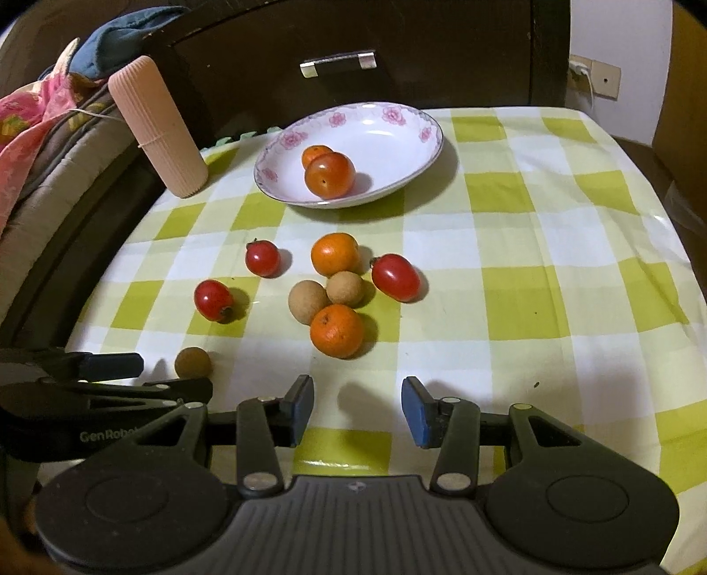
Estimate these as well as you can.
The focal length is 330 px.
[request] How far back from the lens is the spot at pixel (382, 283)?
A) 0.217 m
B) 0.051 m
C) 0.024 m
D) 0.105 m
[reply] A
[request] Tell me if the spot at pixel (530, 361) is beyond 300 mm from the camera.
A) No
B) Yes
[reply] A
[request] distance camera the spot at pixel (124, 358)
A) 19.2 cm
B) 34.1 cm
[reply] A
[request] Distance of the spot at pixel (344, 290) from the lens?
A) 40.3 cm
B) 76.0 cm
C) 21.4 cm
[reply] C
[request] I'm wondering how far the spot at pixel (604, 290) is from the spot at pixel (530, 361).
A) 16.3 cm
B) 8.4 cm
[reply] B
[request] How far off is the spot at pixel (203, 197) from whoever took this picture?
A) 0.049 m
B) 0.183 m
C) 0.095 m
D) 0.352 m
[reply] D
